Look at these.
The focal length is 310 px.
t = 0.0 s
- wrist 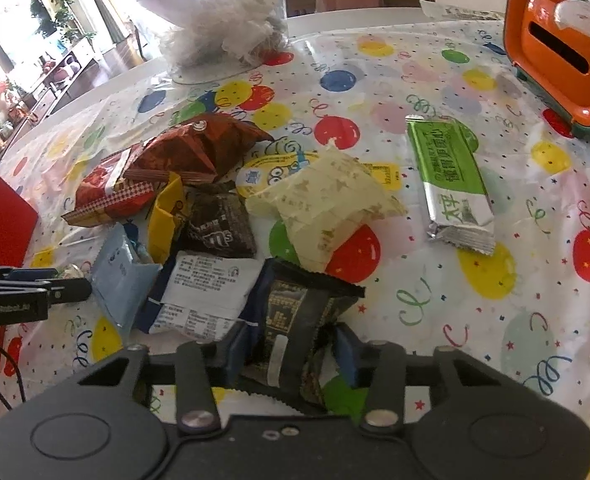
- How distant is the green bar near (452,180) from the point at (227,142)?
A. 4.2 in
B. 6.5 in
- B
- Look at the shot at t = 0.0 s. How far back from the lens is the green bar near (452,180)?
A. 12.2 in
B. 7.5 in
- B
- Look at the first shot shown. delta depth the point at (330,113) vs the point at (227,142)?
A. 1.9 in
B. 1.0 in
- A
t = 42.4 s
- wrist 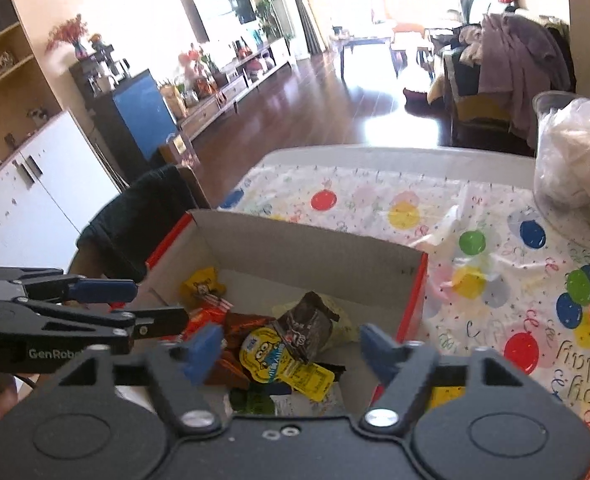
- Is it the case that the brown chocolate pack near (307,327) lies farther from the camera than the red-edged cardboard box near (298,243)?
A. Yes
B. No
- B
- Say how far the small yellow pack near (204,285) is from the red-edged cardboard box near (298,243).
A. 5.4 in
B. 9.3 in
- A
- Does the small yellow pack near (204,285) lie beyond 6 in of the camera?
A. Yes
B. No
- A
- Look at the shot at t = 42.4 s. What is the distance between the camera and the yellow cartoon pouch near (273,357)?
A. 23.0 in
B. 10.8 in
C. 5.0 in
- B
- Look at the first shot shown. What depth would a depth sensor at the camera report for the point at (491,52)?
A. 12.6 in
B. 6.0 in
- A
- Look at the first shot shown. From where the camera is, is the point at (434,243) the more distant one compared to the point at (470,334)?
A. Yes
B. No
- A
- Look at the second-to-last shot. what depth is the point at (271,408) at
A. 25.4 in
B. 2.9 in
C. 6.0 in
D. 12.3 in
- C
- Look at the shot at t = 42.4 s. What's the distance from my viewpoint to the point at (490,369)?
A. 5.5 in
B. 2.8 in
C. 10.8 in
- B
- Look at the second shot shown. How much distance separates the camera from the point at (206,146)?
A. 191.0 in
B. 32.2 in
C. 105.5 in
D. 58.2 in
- C
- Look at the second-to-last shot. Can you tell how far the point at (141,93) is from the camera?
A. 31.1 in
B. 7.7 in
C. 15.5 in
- C
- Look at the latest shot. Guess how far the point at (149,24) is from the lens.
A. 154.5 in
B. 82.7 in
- B
